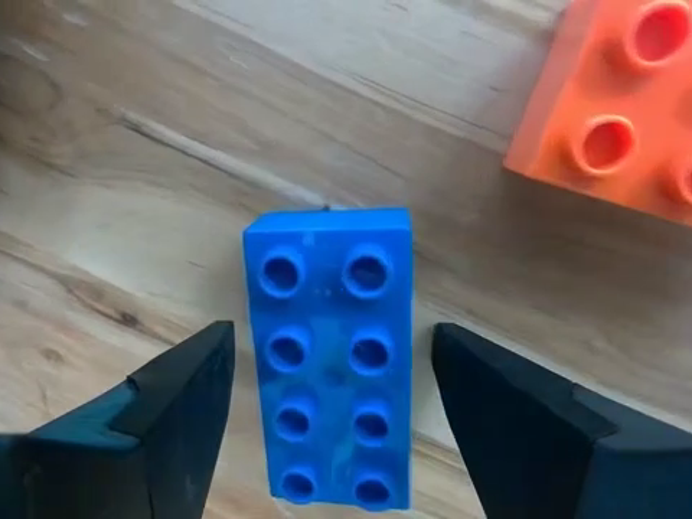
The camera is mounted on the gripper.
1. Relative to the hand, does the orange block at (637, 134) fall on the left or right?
right
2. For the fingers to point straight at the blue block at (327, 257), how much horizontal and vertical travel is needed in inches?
0.2 to the left; 1.0 up
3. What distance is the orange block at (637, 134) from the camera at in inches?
2.7
